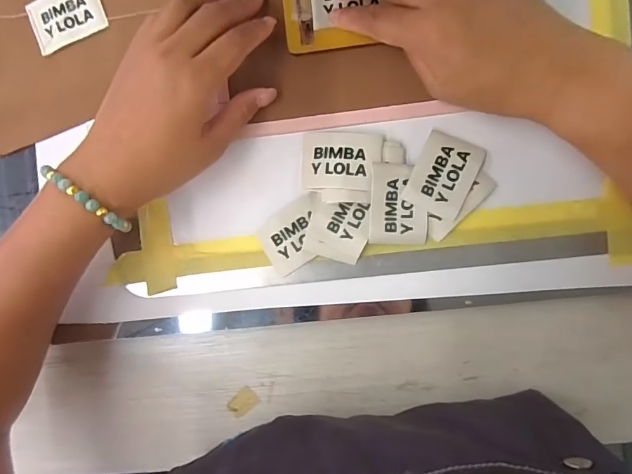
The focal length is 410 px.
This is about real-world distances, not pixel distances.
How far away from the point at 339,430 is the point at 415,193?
0.531 ft

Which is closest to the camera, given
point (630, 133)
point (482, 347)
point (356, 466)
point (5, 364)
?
point (356, 466)

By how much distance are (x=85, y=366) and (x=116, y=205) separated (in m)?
0.172

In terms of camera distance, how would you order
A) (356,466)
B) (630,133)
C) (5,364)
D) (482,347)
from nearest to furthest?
1. (356,466)
2. (630,133)
3. (5,364)
4. (482,347)

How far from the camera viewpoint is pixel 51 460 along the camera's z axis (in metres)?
0.342

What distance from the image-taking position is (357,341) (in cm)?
32.3

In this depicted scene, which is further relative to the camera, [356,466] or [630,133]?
[630,133]

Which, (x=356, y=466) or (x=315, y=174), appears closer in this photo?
(x=356, y=466)

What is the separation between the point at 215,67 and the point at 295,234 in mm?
121

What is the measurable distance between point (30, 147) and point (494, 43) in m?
0.336

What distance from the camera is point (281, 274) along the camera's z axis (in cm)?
30.6

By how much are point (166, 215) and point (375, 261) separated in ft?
0.528

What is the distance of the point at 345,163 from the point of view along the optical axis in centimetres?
29.2

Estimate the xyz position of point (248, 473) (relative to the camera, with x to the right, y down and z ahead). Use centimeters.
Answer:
(-3.6, 12.7, 21.9)

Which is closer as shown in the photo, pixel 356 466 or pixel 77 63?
pixel 356 466

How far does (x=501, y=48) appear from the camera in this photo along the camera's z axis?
0.238 m

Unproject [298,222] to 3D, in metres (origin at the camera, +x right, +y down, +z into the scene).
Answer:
(-0.013, -0.010, 0.300)

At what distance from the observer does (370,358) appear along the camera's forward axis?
1.058 feet

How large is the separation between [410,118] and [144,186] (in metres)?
0.186

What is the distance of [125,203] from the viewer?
258 mm

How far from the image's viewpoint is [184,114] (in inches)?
9.94

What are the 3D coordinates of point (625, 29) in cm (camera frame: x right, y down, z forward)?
(21.0, -14.1, 28.5)

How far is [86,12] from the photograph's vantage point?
31.4 centimetres
